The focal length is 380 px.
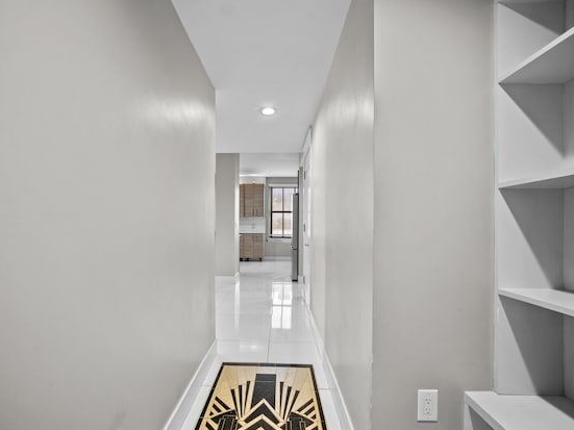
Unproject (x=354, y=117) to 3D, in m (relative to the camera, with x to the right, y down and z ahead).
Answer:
(0.36, -0.52, 2.04)

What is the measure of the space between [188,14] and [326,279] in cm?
221

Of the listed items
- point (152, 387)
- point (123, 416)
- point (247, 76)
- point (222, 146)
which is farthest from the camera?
point (222, 146)

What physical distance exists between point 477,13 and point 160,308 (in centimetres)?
199

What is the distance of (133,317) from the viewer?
1.56 m

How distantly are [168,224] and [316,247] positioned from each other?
2.35 meters

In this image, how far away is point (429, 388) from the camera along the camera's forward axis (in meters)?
1.61

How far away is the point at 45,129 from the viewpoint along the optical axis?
974 millimetres

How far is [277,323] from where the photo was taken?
14.9 feet

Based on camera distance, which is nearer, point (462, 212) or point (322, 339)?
point (462, 212)

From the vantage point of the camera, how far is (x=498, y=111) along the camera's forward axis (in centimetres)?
160

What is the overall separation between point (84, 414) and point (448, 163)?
163 cm

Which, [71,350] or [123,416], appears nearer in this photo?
[71,350]

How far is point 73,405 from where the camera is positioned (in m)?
1.09

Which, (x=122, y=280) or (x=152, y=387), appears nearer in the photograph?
(x=122, y=280)

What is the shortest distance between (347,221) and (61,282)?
1.56 metres

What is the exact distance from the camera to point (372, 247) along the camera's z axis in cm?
162

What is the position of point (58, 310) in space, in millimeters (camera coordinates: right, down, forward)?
(-635, 267, 1027)

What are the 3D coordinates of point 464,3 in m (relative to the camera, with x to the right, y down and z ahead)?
(0.75, -0.90, 1.64)

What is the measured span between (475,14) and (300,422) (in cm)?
234

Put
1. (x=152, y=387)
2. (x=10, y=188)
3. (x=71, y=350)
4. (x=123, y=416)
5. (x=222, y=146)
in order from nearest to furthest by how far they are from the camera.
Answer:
(x=10, y=188) < (x=71, y=350) < (x=123, y=416) < (x=152, y=387) < (x=222, y=146)

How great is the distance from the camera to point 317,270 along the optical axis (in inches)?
159

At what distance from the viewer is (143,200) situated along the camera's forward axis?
1.67 metres
